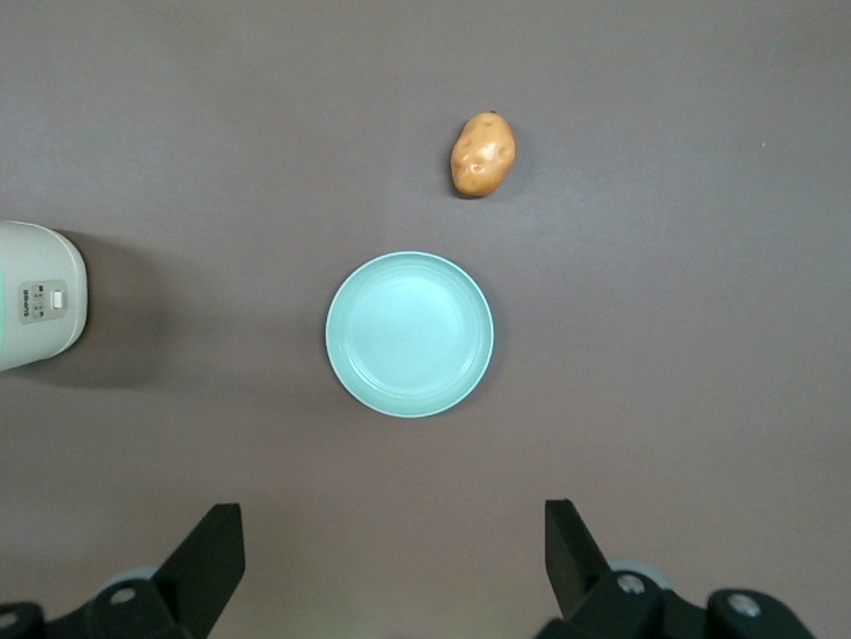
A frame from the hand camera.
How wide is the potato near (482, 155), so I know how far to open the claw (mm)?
I'd estimate 64 mm.

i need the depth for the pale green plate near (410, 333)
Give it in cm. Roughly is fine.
About 62 cm from the camera.

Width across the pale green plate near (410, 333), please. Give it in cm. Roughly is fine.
I'd say 20 cm.

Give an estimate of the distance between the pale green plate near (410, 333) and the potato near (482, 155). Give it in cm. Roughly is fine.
It's about 22 cm.

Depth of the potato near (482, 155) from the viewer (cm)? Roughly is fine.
Depth: 55 cm.

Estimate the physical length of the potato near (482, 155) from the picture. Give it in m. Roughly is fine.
It's about 0.09 m long.

